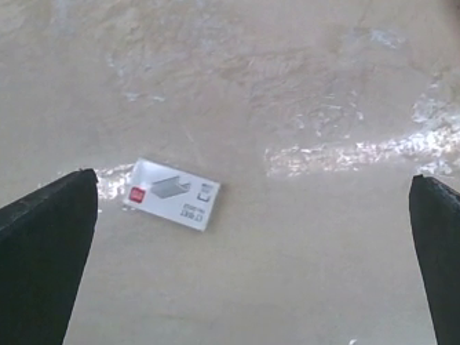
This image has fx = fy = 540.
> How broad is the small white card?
1.2 in
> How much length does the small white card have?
2.1 in
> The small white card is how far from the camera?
12.7 in
